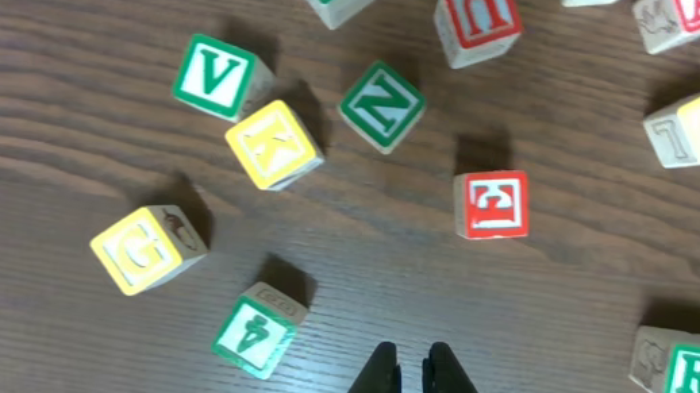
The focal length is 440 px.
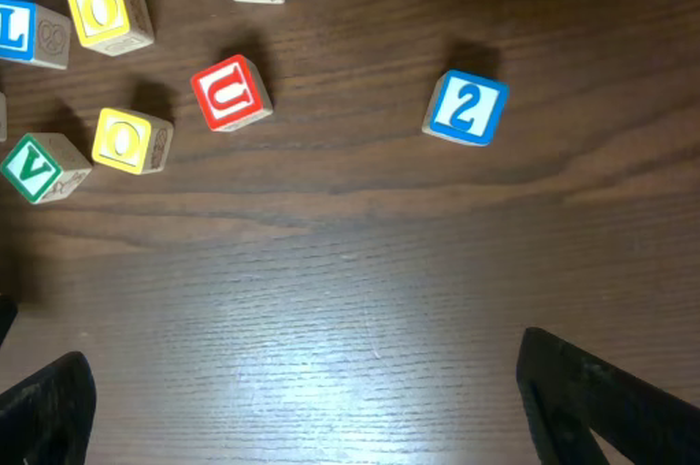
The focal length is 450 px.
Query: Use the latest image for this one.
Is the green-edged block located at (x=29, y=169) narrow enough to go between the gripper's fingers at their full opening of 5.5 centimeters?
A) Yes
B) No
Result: A
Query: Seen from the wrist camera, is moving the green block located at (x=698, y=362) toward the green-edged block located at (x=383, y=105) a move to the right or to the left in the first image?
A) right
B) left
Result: B
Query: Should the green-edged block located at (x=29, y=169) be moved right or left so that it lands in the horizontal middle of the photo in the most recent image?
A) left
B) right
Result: B
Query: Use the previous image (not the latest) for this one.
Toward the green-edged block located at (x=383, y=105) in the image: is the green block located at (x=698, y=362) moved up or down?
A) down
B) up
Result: B
